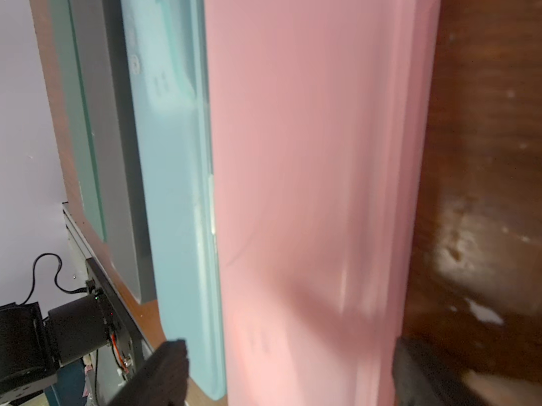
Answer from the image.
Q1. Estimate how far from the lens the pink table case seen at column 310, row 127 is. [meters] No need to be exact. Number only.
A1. 0.09

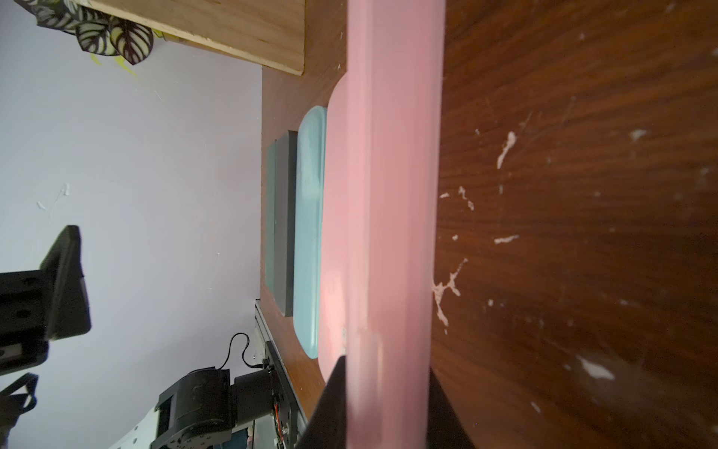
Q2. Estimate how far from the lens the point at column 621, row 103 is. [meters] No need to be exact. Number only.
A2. 0.07

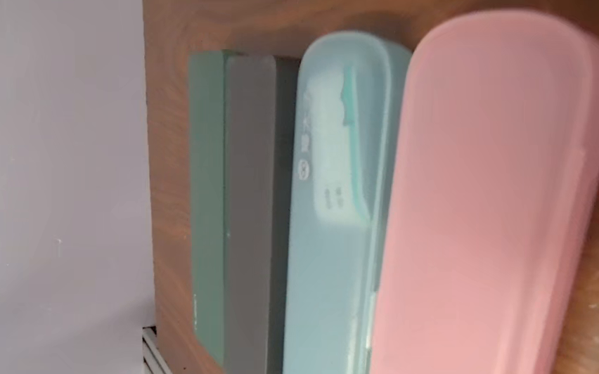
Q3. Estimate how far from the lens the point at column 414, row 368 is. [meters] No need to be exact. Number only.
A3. 0.17

